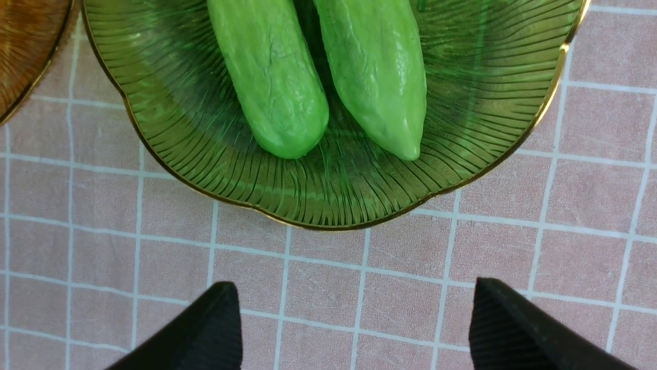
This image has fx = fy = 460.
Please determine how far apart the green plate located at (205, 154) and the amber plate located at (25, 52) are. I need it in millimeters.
139

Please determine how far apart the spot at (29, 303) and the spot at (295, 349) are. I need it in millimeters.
186

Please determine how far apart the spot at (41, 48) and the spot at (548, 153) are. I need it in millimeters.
308

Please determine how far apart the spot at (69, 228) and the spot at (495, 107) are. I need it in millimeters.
274

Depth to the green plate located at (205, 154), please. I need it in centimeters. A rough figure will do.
27

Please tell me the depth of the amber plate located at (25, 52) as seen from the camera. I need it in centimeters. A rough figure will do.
29

